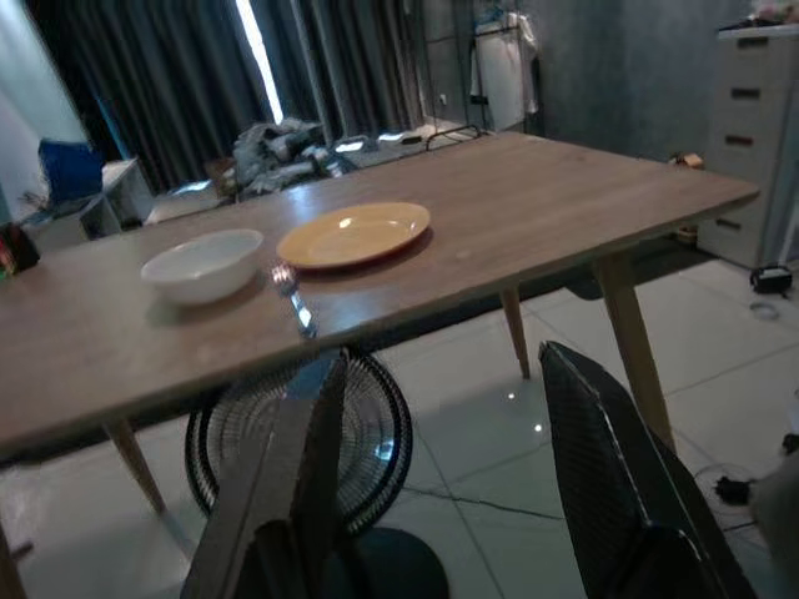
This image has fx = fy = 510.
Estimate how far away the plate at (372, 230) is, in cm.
68.6
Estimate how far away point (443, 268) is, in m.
0.572
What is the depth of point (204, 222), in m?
0.969
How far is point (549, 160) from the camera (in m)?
0.878
